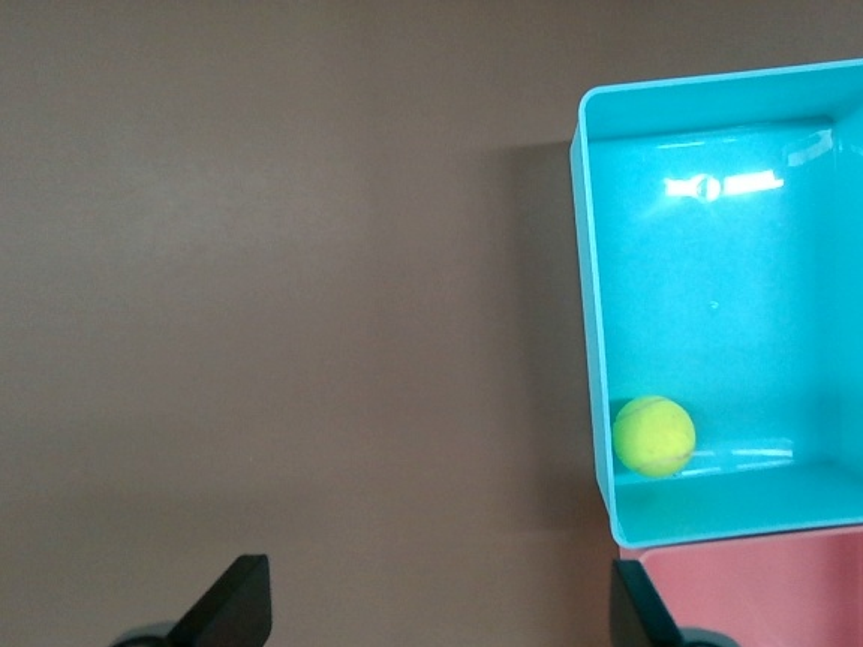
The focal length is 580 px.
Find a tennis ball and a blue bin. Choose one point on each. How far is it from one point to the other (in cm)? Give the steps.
Tennis ball: at (653, 433), depth ≈ 45.1 cm
Blue bin: at (760, 208), depth ≈ 48.8 cm
Offset in the image plane ≈ 21.2 cm
Depth offset = 48.8 − 45.1 = 3.7 cm
Total distance = √(offset in the image plane² + depth offset²) = √(21.2² + 3.7²) = 21.5 cm
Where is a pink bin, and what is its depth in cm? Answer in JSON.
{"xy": [860, 598], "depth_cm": 53.4}
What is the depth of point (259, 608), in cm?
14.5
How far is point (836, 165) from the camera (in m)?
0.479
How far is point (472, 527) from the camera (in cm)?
52.0
